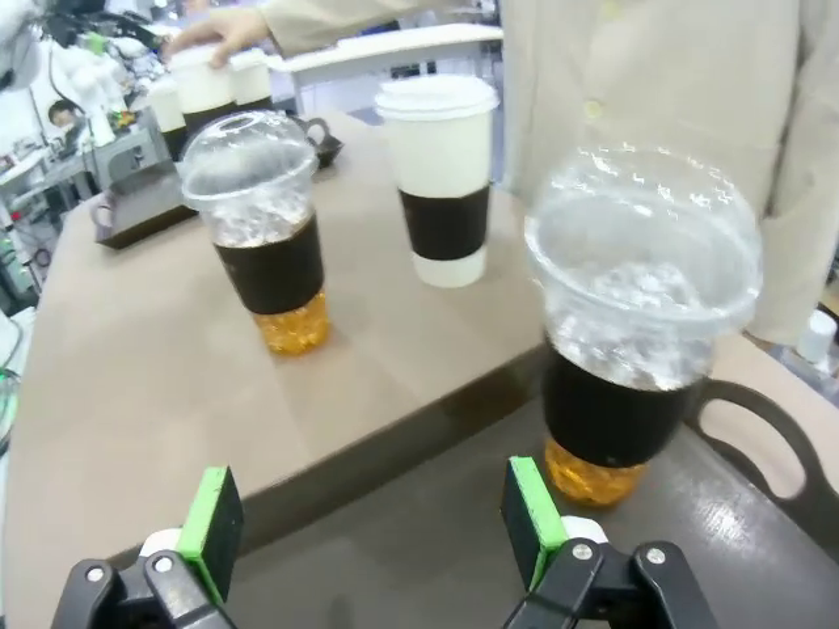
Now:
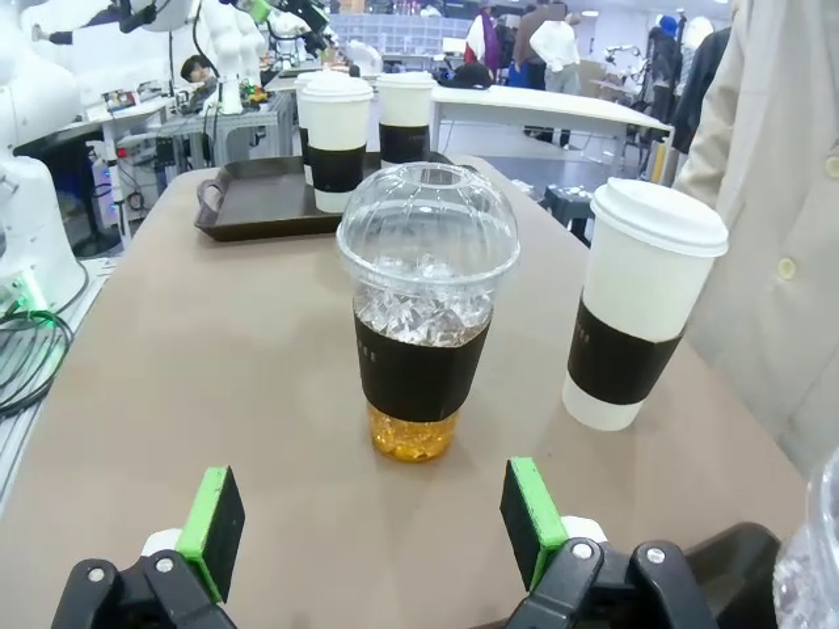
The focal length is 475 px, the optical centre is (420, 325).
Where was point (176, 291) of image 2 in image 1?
[94, 299]
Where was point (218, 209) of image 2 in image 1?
[111, 223]
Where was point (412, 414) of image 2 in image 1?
[283, 306]
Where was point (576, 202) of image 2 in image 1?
hidden
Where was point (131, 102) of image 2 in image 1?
[11, 165]
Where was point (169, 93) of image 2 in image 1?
[43, 144]
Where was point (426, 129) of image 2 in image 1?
[272, 98]
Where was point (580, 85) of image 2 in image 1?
[435, 18]
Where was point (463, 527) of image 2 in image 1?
[350, 386]
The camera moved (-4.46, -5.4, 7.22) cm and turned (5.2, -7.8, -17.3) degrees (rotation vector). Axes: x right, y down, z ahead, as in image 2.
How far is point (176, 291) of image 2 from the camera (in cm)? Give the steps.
In image 1: (94, 299)
Lens distortion: too large to triangulate
Depth: about 45.2 cm
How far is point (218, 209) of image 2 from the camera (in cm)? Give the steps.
In image 1: (111, 223)
Lens distortion: too large to triangulate
Depth: about 61.8 cm
